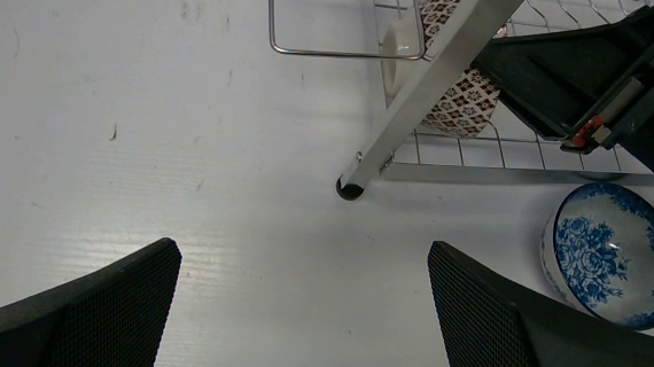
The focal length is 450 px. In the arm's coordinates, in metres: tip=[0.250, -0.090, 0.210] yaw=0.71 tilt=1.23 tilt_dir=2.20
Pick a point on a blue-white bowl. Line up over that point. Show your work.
Blue-white bowl: pixel (610, 255)
Where the gripper would land: (251, 306)
Offset right in the image ~ 0.310 m
Offset up in the image ~ 0.052 m
Image right, in the arm's axes = (cos(yaw), sin(yaw)) = (cos(0.71), sin(0.71)) = (0.758, 0.652)
Image up, in the arm's axes = (-sin(yaw), cos(yaw)) = (-0.652, 0.758)
Move = offset right * image right + offset up * image up = 0.310 * (0.758, 0.652) + 0.052 * (-0.652, 0.758) = (0.201, 0.242) m
New position = tip + move = (0.250, -0.090) + (0.201, 0.242) = (0.451, 0.152) m
Length of the move = sqrt(0.201**2 + 0.242**2) = 0.315 m
Lined up to begin with (within 0.02 m)? 0.315 >= 0.02, so no
